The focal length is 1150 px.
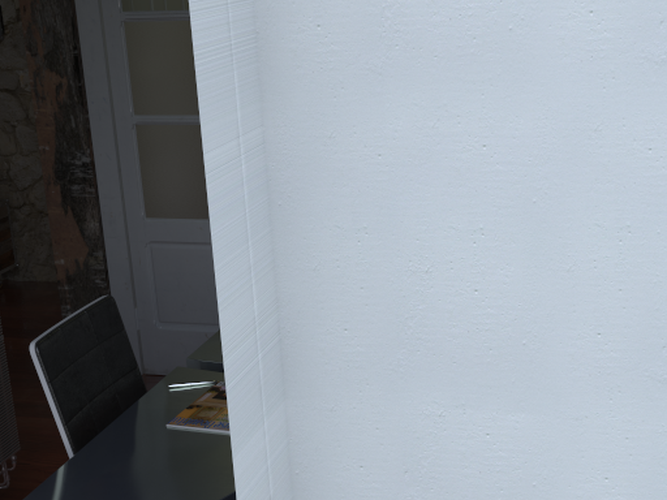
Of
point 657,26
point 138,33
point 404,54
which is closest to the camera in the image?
point 657,26

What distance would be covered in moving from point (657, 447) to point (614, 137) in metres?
0.45

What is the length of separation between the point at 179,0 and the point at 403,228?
3.35 metres

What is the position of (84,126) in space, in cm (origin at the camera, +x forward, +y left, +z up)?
(506, 107, 53)

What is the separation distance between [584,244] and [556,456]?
0.33m

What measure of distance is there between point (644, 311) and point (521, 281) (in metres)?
0.17

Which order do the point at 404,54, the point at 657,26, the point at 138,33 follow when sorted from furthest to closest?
the point at 138,33 → the point at 404,54 → the point at 657,26

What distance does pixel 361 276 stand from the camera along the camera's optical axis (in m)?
1.68

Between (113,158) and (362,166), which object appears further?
(113,158)

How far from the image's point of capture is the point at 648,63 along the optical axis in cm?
147

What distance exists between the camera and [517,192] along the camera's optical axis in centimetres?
158

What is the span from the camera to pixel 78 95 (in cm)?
503

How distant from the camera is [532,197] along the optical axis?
5.15 feet

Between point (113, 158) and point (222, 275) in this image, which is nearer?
point (222, 275)

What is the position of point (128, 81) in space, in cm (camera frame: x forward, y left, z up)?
(494, 86, 71)

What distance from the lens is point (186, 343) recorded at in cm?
520

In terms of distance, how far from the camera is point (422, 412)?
5.63 feet

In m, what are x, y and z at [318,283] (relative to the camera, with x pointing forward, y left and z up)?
(1.71, 0.02, -0.05)

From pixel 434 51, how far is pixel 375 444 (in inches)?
23.8

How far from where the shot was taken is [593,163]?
1531 millimetres

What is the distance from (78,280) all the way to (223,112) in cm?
391

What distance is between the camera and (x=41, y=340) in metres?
3.12

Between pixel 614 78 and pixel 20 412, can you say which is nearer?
pixel 614 78
